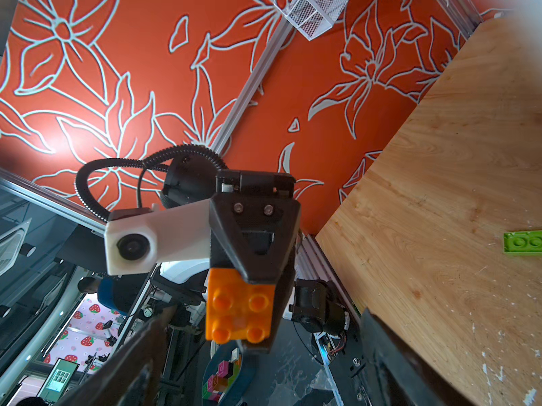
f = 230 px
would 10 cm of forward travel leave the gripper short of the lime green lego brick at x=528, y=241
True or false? true
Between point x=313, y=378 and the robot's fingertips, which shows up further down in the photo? point x=313, y=378
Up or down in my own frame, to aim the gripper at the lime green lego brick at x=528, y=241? down
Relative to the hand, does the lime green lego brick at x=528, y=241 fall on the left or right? right
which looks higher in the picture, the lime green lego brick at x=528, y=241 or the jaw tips the lime green lego brick at x=528, y=241
